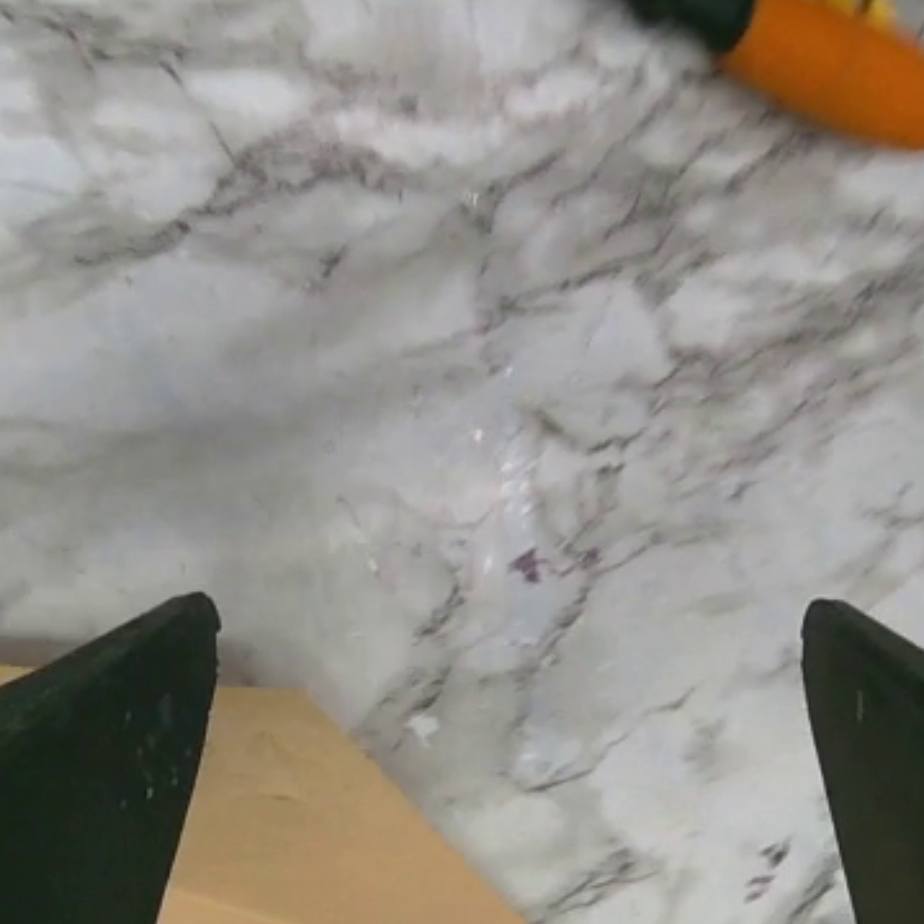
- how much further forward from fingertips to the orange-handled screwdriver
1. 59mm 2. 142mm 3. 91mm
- 2
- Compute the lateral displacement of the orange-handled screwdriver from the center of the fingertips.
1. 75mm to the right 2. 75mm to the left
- 1
